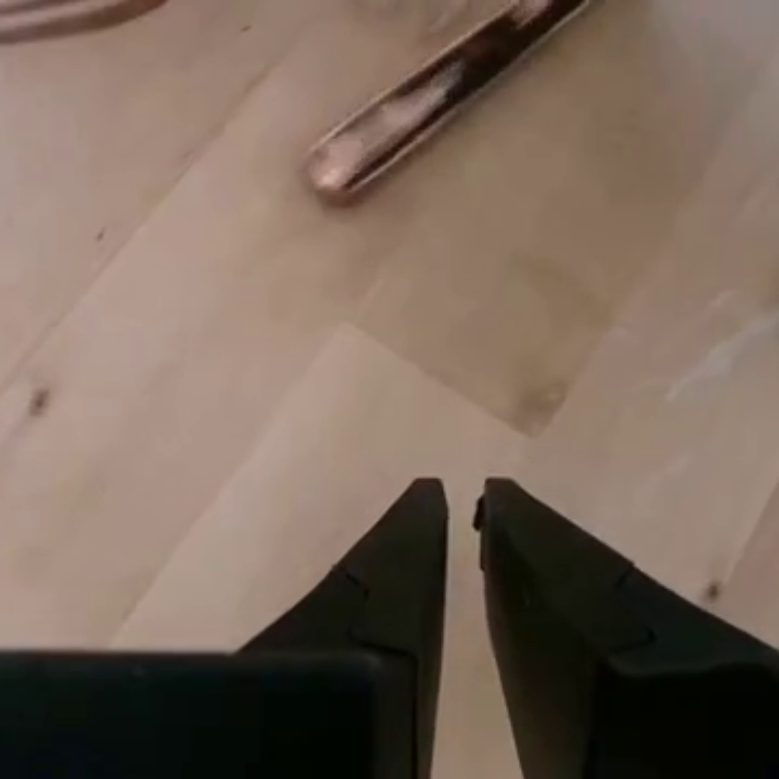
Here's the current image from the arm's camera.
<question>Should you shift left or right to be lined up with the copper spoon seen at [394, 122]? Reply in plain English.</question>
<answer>From the hand's current position, the copper spoon seen at [394, 122] is to the left.</answer>
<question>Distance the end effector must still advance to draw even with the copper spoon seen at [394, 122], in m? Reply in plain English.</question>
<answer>The fingertips would draw even with the copper spoon seen at [394, 122] after a forward move of 0.069 meters.</answer>
